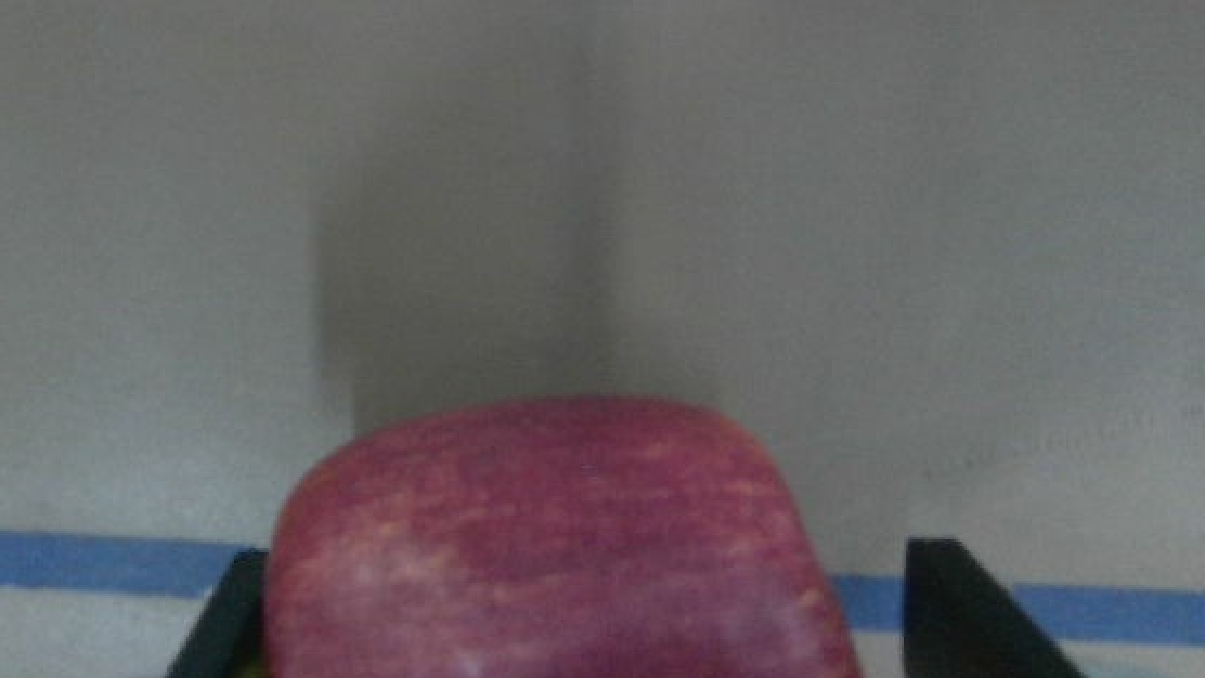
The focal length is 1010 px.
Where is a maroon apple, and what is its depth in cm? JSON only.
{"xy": [542, 559], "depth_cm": 11.2}
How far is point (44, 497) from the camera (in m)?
0.166
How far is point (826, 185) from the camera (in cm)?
15.9
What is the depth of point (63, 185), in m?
0.160
